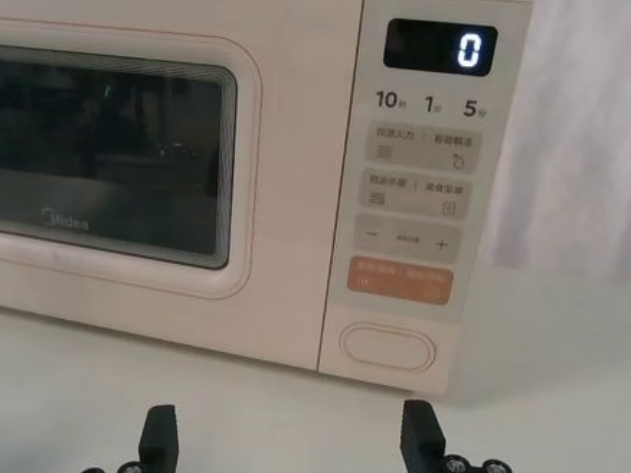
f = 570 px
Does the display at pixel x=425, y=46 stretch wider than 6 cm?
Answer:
nope
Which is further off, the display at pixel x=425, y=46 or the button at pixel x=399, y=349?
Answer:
the button
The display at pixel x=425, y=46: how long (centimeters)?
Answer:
about 5.1 cm
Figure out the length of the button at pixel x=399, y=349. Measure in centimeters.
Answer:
about 5.5 cm
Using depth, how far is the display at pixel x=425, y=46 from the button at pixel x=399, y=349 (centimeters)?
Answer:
about 17.4 cm
